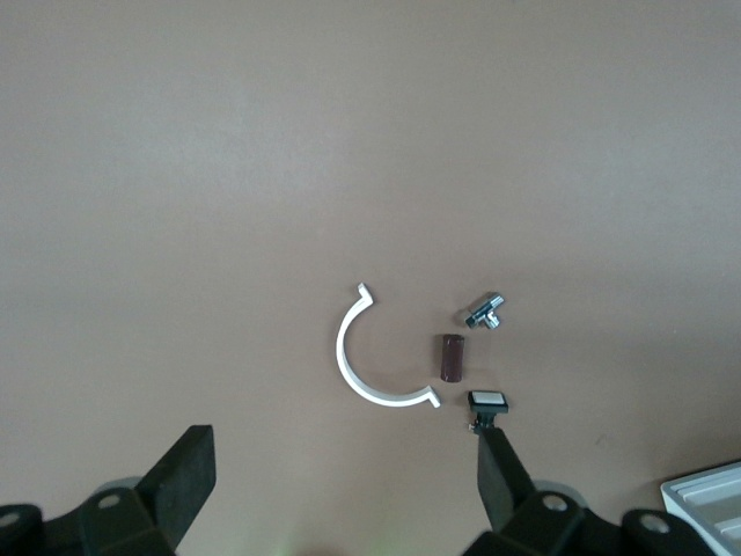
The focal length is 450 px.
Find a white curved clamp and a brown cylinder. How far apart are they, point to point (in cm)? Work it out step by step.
White curved clamp: at (372, 394), depth ≈ 62.5 cm
Brown cylinder: at (452, 370), depth ≈ 60.6 cm
Offset in the image plane ≈ 11.4 cm
Depth offset = 62.5 − 60.6 = 1.9 cm
Straight-line distance = √(offset in the image plane² + depth offset²) = √(11.4² + 1.9²) = 11.6 cm
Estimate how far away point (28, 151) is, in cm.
59.6
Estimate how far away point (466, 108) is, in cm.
57.0
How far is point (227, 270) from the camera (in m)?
0.617
